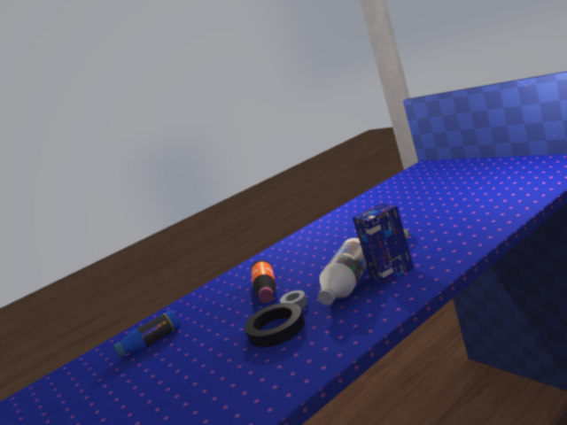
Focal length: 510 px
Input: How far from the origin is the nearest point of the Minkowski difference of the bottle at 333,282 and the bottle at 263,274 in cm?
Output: 10.8 centimetres
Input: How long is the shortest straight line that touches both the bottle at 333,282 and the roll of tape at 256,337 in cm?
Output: 3.7 centimetres
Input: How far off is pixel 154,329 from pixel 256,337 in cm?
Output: 25.9 centimetres
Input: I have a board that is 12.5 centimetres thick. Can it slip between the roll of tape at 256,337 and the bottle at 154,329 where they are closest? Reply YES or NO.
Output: YES
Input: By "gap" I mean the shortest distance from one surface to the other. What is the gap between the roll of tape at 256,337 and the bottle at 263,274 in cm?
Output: 4.8 centimetres
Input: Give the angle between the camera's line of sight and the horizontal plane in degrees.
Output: 16°
